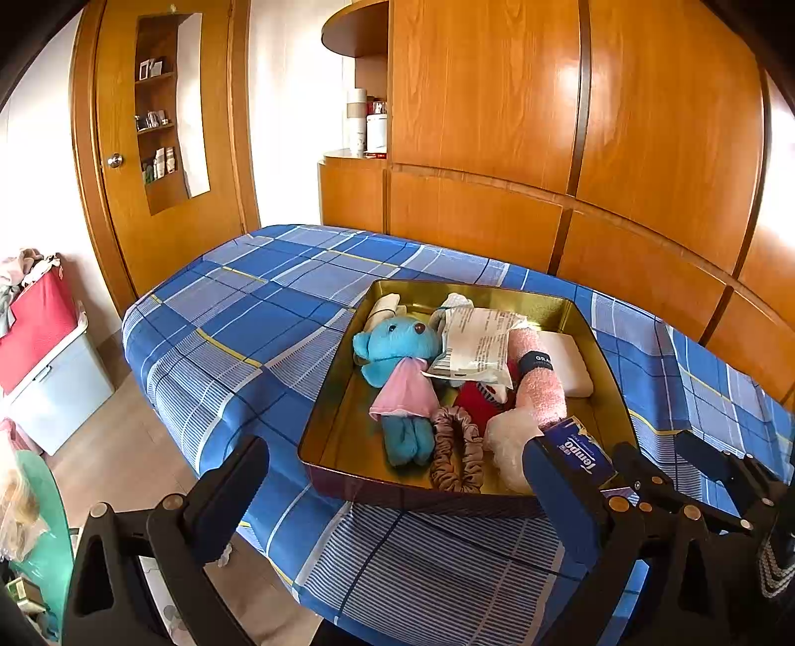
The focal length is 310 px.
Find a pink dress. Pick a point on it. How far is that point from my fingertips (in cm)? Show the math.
Where the fingertips would meet: at (394, 426), depth ≈ 13.1 cm
Pink dress: at (398, 368), depth ≈ 26.5 cm
Ahead = object depth - fingertip depth = 26.5 - 13.1 = 13.4 cm
Right of the fingertips ≈ 0.3 cm
Down from the fingertips ≈ -1.6 cm
Distance = sqrt(ahead^2 + right^2 + down^2) = sqrt(13.4^2 + 0.3^2 + (-1.6)^2) = 13.5 cm
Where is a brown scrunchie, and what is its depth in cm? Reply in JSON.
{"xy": [457, 447], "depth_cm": 24.1}
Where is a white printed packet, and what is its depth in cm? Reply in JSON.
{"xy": [477, 343], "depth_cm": 26.4}
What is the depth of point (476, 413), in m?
0.255
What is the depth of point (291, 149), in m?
1.232
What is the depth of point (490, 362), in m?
0.248
